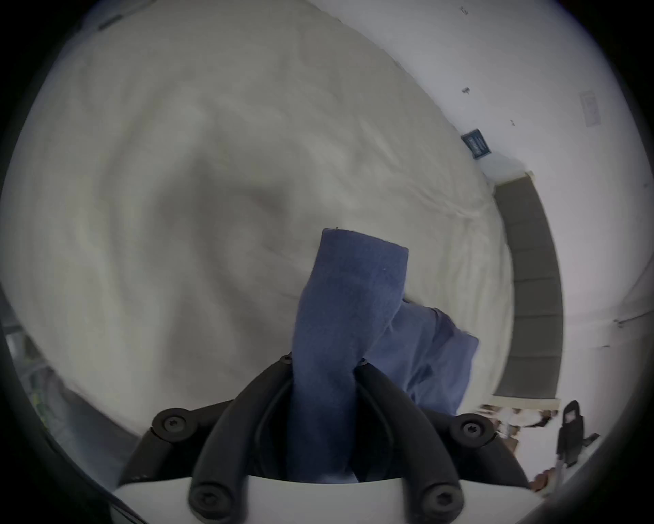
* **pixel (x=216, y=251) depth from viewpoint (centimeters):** 11.6
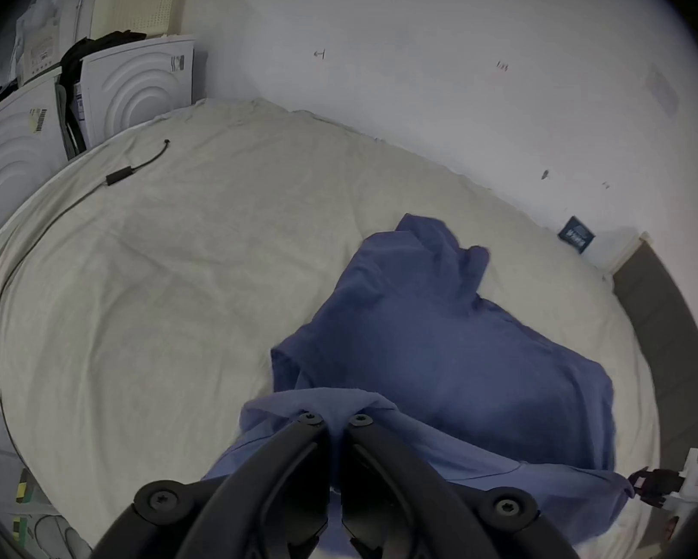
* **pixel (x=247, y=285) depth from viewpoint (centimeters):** 25.2
